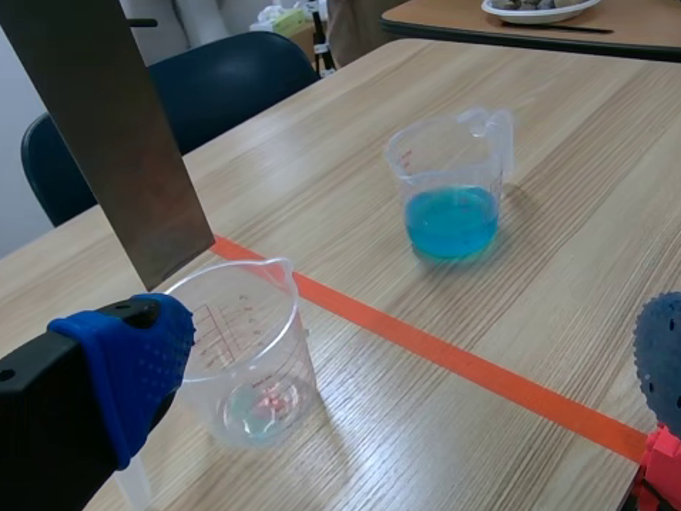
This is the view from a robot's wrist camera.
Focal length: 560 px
Q: Depth-wise, which is further back, pixel (520,426) or pixel (123,397)?
A: Pixel (520,426) is further.
Q: How far away from the viewer does pixel (242,14) sit? Round it.
A: That's 253 centimeters.
Q: Pixel (123,397) from pixel (352,399), distance? Round it.
A: It's about 28 centimeters.
Q: Is pixel (487,131) nearer to the camera than pixel (666,450), or the other way round?
A: Pixel (666,450), I think.
Q: Is pixel (352,399) more distant from the camera than 80 centimeters? (yes/no)
A: No
